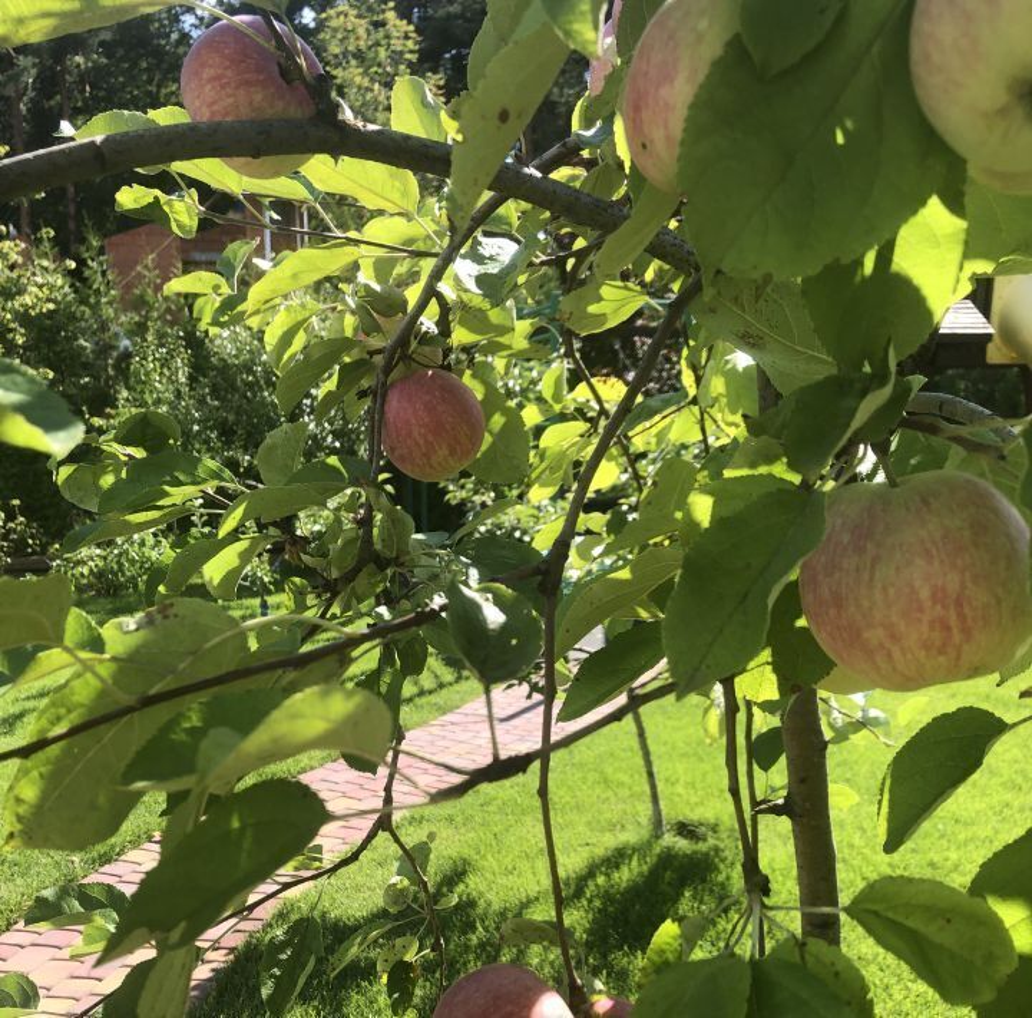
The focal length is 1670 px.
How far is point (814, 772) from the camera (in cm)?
80.9
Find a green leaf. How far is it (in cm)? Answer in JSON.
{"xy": [260, 734], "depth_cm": 46.9}
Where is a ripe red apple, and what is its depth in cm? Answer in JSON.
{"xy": [245, 85], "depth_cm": 70.8}
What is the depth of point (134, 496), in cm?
80.7
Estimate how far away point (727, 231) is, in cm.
49.1
